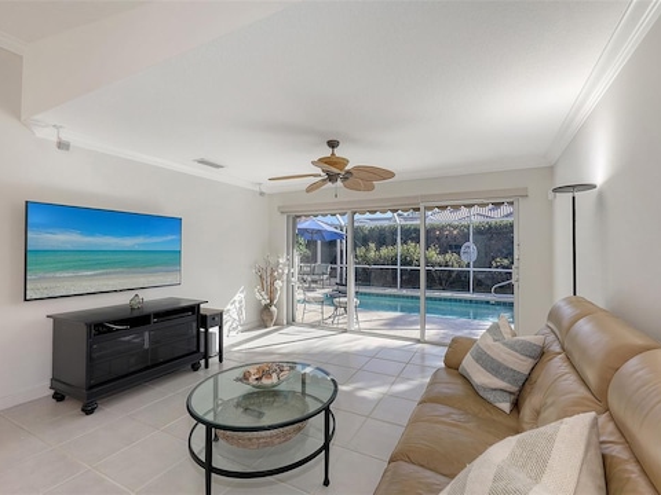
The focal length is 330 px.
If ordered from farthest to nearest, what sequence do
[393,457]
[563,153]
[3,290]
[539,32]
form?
[563,153]
[3,290]
[539,32]
[393,457]

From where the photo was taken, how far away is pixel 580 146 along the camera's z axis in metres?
2.78

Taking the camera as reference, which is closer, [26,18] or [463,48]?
[463,48]

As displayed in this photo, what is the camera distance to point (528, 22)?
1.66m

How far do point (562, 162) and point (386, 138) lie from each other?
189cm

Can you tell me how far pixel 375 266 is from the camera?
210 inches

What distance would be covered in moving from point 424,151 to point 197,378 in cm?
341

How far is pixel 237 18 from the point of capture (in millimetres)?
1625

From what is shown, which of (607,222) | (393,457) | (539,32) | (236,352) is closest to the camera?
(393,457)

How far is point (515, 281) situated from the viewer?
4268mm

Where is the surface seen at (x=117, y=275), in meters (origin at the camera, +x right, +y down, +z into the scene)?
(-2.21, 0.29, 3.44)

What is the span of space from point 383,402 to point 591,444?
2125 mm

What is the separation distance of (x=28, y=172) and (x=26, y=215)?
407 mm

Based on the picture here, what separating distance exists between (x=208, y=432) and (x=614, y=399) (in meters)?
1.72

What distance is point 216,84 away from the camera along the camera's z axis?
2.24m

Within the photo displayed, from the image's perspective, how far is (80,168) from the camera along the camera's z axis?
323cm

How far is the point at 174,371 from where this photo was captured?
3.48 meters

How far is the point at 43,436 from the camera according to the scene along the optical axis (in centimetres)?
231

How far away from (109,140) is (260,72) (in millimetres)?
2144

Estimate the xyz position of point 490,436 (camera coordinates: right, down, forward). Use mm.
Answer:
(763, 903, 1598)

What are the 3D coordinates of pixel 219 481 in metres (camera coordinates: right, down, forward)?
(-0.64, 1.35, 1.92)

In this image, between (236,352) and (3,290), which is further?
(236,352)
